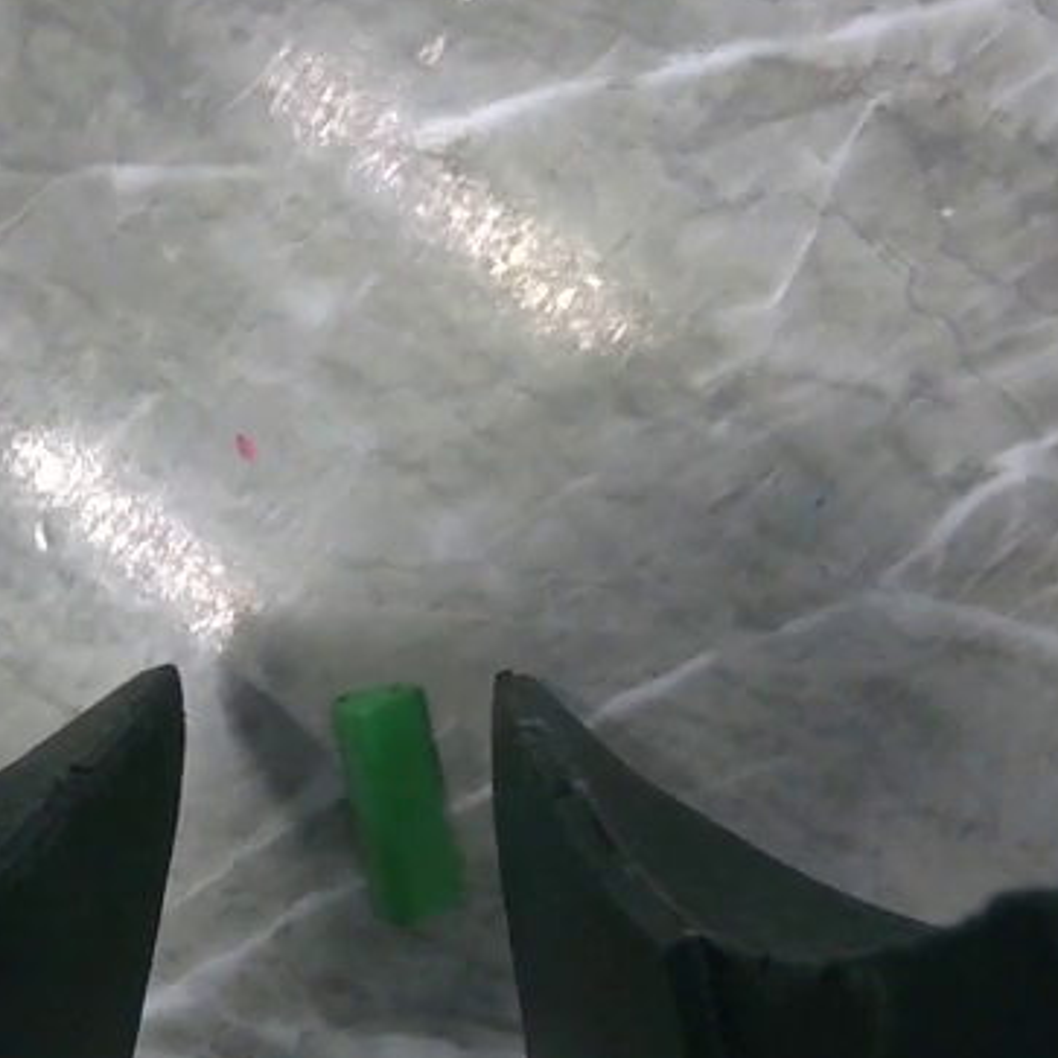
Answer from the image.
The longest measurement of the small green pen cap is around 0.03 metres.
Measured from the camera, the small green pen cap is 0.16 metres away.
